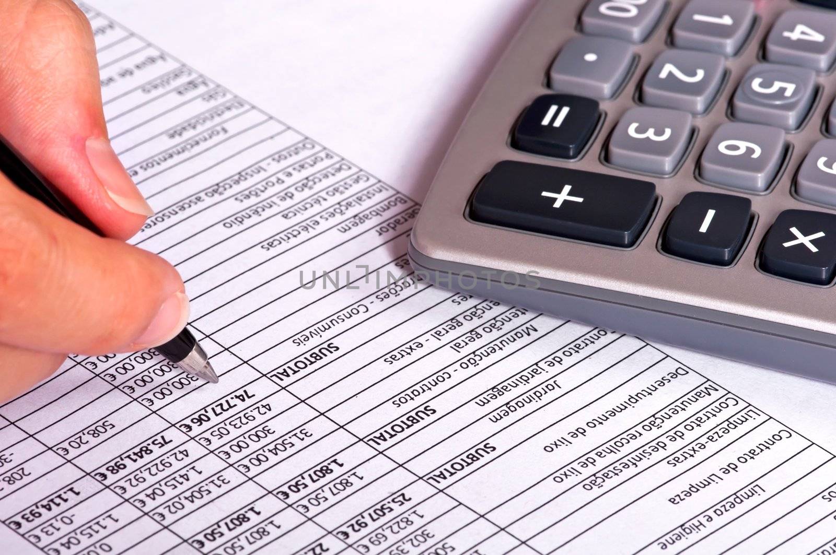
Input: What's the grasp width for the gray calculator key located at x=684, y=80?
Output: 0.5 in.
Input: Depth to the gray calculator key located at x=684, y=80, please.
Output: 9.6 in.
